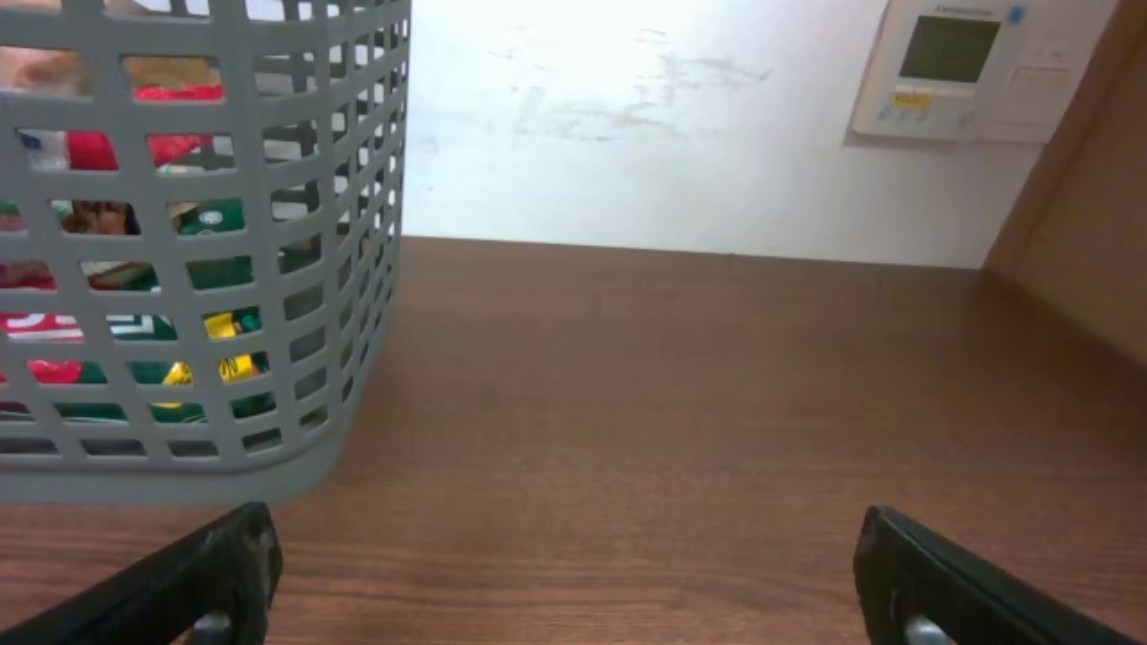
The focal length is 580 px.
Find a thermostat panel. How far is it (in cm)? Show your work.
Position in the image: (950, 68)
Edges: (868, 70), (1085, 70)
Size in the image = 1085 - 868 = 217 px
Physical size: about 21.5 cm
Distance from the camera = focal length * physical size / size in the image = 580 * 21.5 / 217 = 57.5 cm
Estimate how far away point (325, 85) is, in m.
0.21
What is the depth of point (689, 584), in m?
0.28
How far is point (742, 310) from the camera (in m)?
0.54
